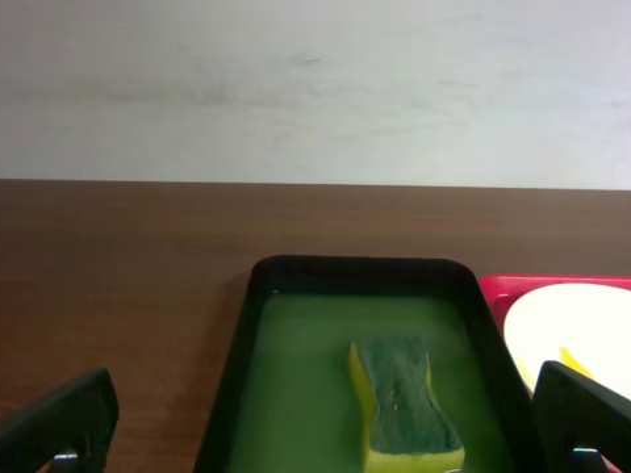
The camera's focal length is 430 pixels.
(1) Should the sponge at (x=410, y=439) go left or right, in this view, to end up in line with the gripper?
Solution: left
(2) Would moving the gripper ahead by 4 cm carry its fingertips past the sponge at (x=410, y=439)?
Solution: no
